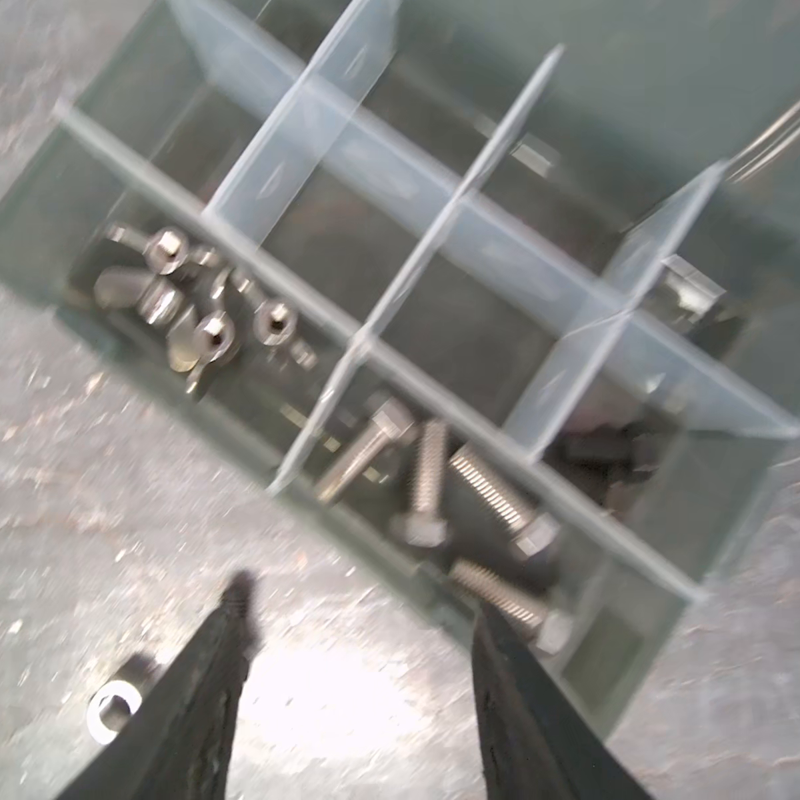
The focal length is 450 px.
- forward gap from the gripper tips along the gripper's pointing direction to the silver screws at pixel [489, 485]: 3.7 inches
- fingertip closer (the organiser box at pixel [25, 222] or the nuts at pixel [215, 335]): The nuts
- sideways move to the silver screws at pixel [489, 485]: Right: 2.4 inches
